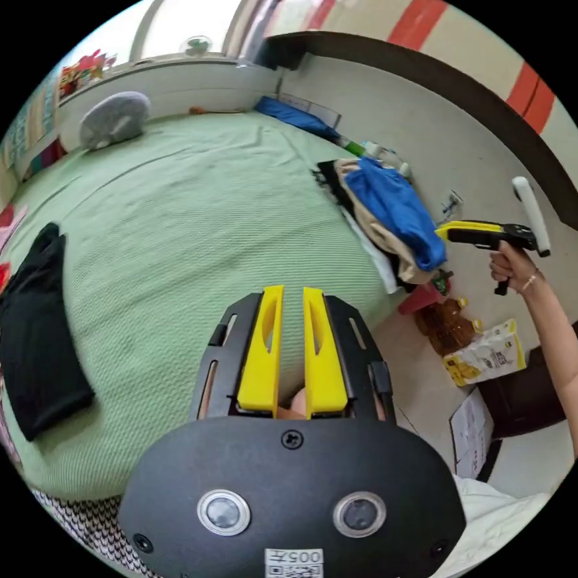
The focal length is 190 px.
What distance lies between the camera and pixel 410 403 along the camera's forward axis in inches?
33.92

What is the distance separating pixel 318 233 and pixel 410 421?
120.6 centimetres

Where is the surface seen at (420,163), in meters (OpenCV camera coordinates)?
(0.814, -0.807, 0.825)

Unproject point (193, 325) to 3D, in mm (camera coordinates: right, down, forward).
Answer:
(-162, 60, 285)

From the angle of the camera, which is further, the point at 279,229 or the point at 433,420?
the point at 433,420

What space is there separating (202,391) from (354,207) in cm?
50.4

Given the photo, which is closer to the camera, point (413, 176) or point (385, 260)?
point (385, 260)

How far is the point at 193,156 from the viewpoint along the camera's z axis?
0.552m

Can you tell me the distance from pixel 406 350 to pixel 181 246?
4.378ft

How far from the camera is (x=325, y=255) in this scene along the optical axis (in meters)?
0.430

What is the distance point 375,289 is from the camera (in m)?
0.435

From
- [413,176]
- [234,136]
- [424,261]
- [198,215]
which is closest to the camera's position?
[424,261]

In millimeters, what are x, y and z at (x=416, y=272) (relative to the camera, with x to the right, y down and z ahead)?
(290, -41, 362)

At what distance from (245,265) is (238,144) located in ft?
2.289

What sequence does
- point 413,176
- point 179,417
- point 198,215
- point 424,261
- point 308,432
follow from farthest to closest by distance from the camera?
point 413,176 > point 198,215 > point 424,261 > point 179,417 > point 308,432

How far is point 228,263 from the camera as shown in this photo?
36.4 centimetres

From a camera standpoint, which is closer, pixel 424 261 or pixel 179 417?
pixel 179 417

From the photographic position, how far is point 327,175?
491mm

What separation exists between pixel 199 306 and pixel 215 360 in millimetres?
263

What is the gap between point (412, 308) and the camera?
1071mm

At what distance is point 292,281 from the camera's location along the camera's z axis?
1.220 feet

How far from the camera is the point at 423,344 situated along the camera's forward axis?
1107 millimetres

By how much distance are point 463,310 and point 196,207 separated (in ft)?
5.074
